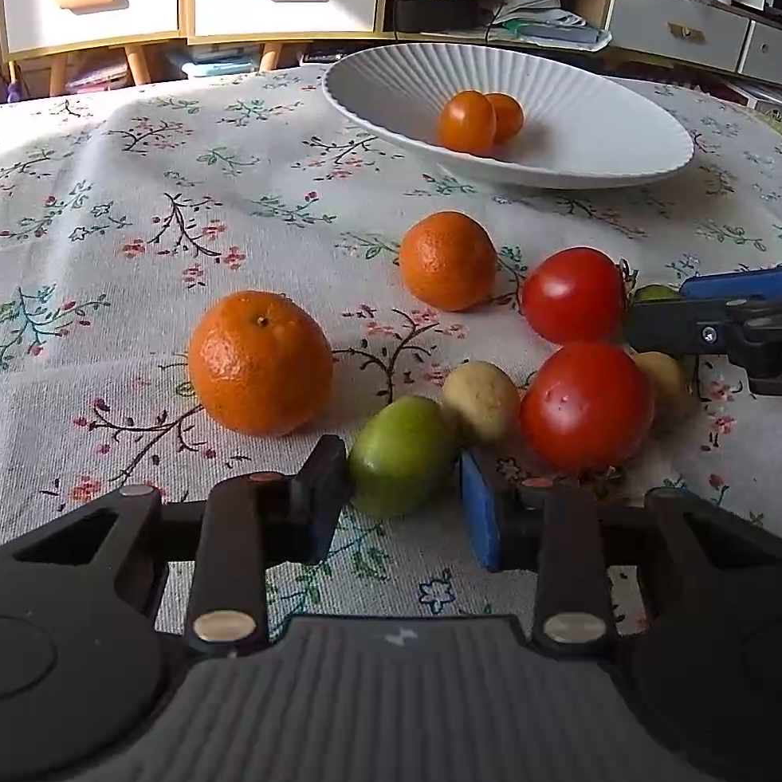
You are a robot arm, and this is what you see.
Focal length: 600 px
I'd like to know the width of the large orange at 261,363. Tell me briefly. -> Around 3.8 cm, I'd say.
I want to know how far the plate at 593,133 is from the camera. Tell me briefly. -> Estimated at 33.5 cm.
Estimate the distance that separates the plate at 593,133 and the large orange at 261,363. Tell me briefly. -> I get 27.1 cm.
